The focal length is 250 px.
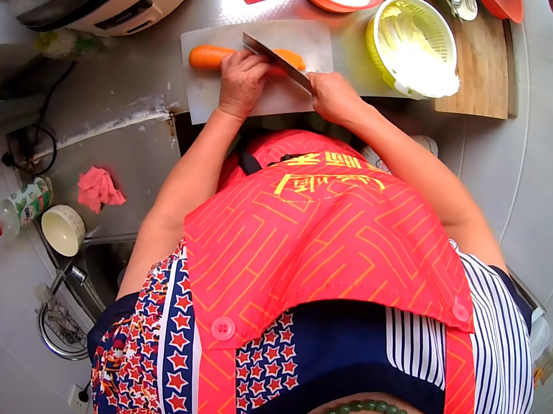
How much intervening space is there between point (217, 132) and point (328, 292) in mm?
333

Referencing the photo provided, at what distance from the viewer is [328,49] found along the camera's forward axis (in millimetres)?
422

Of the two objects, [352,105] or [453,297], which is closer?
[453,297]

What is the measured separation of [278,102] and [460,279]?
435mm

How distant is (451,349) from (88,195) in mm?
707

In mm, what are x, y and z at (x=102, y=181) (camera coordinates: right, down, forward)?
(-392, -60, 468)

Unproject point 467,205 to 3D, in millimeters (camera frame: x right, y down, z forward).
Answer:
(253, -2, 262)

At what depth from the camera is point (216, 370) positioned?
12.9 centimetres

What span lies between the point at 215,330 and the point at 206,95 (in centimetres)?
43.3

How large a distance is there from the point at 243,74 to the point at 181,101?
0.171m

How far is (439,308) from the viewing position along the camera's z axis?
120 millimetres

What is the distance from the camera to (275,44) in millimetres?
415

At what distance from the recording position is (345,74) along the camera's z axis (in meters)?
0.463

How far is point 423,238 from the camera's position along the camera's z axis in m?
0.168

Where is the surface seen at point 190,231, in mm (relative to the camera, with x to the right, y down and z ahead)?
(-75, 22, 210)

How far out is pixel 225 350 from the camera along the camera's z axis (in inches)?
5.37

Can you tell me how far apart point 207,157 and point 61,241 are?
533 mm

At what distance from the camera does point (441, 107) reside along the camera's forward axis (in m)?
0.483

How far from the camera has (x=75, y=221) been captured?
48.5cm
